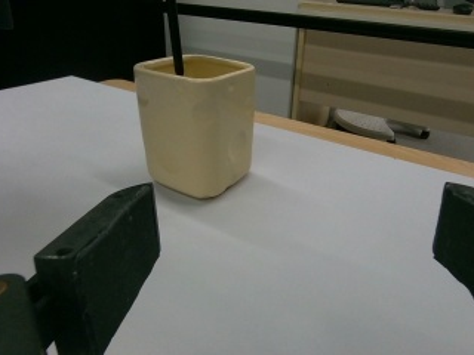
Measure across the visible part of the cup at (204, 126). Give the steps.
Physical span: about 9.4 cm
Opposite edges: (142, 126), (252, 126)
Apparent span = 252 - 142 = 110 px
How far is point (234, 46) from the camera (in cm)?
157.0
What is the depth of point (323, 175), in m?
0.34
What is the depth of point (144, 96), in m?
0.26
